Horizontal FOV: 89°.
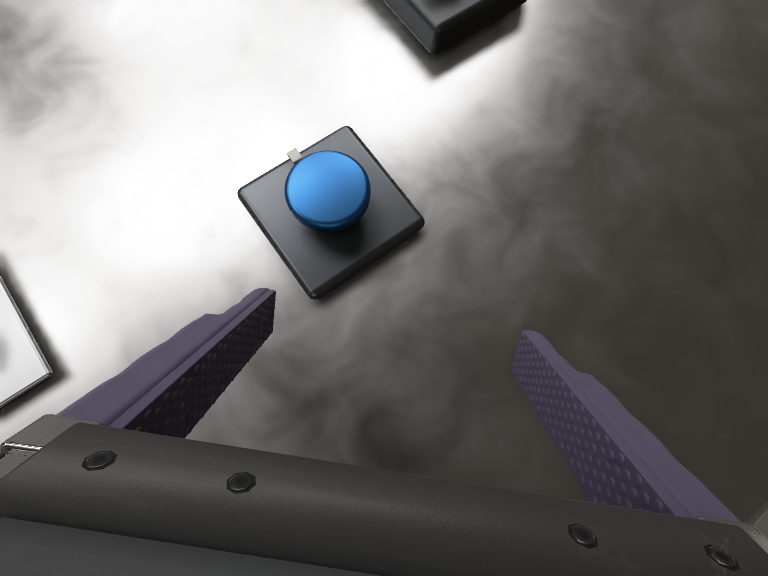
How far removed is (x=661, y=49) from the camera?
34.0cm

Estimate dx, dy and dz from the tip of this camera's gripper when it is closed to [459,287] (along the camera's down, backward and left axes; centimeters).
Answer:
(-2.3, -7.2, -4.8)

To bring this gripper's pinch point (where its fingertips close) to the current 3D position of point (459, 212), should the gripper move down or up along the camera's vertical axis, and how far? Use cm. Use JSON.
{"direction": "up", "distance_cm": 7.9}

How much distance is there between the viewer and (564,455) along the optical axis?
0.469 feet

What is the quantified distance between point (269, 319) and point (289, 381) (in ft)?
0.245

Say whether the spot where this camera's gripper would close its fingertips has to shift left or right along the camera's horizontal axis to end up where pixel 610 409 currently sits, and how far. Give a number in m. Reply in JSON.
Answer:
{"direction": "right", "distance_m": 0.071}

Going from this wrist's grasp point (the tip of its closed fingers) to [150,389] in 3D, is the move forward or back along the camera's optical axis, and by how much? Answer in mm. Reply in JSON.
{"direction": "back", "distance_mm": 102}

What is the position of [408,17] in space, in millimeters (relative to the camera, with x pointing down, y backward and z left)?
(-220, -319, -20)

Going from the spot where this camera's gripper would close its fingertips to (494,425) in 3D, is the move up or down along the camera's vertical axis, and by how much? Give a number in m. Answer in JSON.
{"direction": "down", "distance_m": 0.068}

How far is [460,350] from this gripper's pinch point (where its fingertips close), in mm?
79

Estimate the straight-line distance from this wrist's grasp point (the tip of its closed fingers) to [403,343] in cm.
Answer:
6.3

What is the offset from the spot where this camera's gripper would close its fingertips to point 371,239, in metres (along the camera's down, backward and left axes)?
(-0.056, -0.065, 0.015)

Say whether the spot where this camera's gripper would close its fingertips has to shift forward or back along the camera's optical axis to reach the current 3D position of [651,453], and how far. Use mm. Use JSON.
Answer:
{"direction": "back", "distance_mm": 95}

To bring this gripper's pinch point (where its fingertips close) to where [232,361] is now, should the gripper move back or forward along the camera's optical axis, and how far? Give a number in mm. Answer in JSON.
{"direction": "back", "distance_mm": 53}

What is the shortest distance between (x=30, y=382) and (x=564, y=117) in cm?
42.1

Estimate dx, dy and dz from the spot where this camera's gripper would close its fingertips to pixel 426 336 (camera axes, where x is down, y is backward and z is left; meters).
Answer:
(0.011, -0.062, -0.023)

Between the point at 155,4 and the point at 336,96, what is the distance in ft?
0.572

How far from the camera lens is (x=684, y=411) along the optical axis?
26.5 cm

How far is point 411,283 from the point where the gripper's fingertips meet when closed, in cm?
7.7

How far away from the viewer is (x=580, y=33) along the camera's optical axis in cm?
34.0
